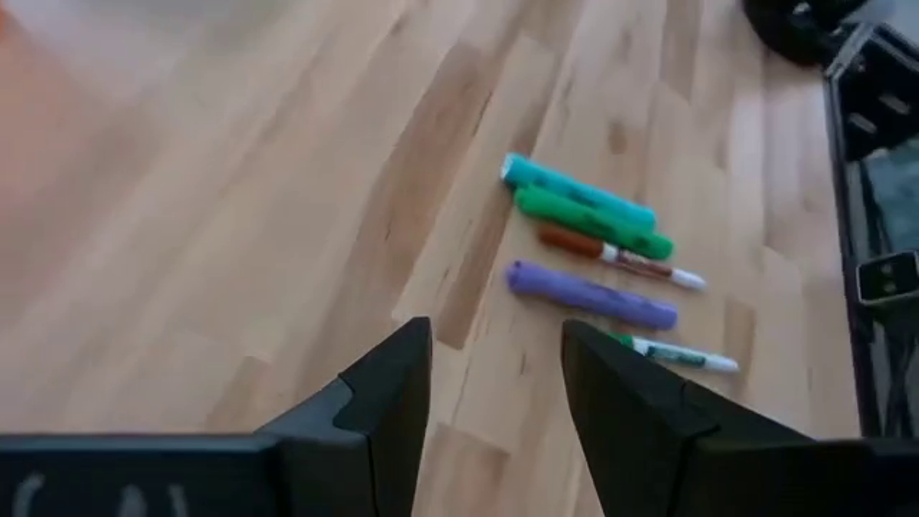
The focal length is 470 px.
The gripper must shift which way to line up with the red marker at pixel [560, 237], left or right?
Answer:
Right.
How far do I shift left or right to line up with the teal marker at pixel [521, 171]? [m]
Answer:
Right 0.029 meters.
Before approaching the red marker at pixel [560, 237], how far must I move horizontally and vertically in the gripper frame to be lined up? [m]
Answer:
Right 0.055 meters; down 0.035 meters.
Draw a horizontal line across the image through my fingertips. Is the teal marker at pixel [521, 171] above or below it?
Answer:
Above.
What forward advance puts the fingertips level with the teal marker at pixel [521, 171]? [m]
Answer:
Around 0.219 meters.
